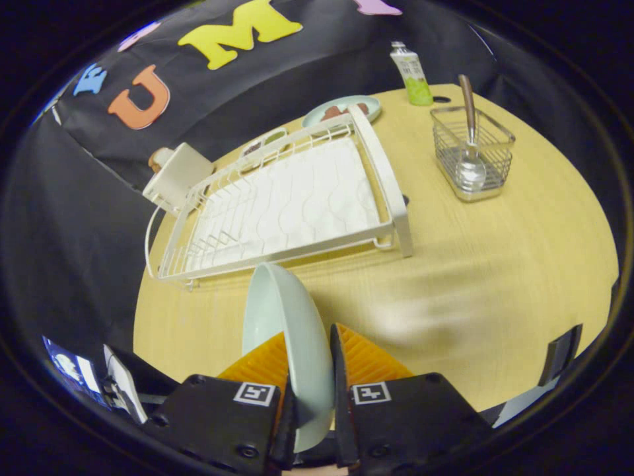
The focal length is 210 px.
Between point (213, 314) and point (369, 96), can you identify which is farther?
point (369, 96)

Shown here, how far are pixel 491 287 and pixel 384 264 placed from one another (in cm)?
13.1

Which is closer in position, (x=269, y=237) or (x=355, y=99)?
(x=269, y=237)

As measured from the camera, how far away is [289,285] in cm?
13.5

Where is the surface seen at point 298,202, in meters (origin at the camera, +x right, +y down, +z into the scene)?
(-0.029, -0.062, 0.323)

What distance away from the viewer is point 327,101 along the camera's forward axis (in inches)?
22.86

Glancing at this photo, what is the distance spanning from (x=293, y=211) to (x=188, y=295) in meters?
0.29

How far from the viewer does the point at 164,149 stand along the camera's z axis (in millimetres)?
449

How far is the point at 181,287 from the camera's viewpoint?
0.37m

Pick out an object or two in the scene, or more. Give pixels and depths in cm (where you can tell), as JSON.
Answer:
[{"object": "white dish rack", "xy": [286, 211], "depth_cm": 32.4}, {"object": "white box-like holder", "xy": [179, 175], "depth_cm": 45.7}, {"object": "green-and-white tube", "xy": [412, 74]}, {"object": "spoon", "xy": [470, 132], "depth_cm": 17.5}, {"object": "wooden table", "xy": [484, 297], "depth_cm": 15.9}, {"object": "wire basket", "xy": [473, 158]}]

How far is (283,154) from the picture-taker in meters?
0.42

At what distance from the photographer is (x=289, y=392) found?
0.227 ft

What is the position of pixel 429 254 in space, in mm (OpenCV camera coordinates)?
(124, 20, 211)

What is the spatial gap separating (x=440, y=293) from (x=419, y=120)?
37.9 cm

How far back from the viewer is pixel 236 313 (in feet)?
0.94

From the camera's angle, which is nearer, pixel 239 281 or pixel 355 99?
pixel 239 281

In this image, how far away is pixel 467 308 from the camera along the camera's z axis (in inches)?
6.43

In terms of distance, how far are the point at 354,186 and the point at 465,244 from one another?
0.574 ft
